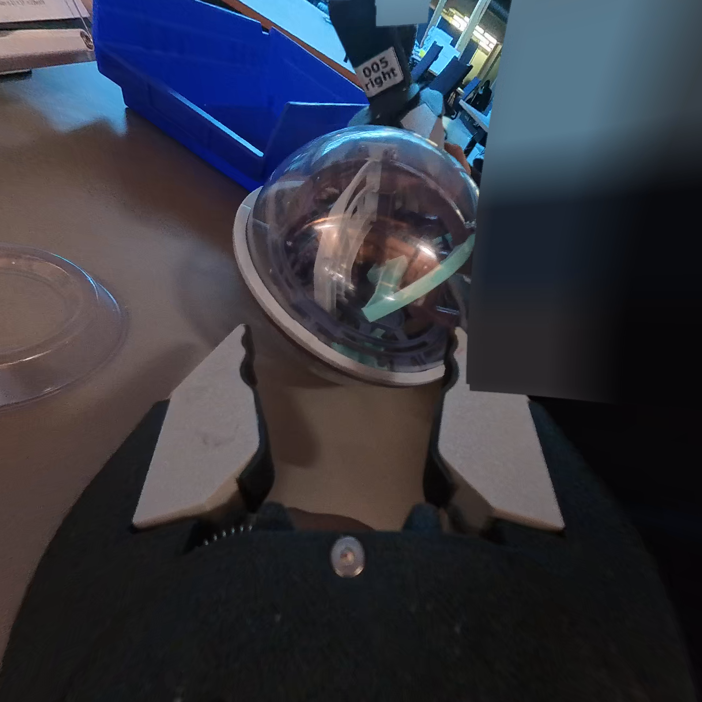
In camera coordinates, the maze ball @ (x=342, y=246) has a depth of 12 cm.
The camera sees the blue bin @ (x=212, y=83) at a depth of 42 cm.
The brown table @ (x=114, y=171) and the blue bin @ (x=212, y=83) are 26 cm apart.
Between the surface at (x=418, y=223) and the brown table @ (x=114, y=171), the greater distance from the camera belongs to the brown table @ (x=114, y=171).
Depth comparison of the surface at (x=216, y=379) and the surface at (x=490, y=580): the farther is the surface at (x=216, y=379).
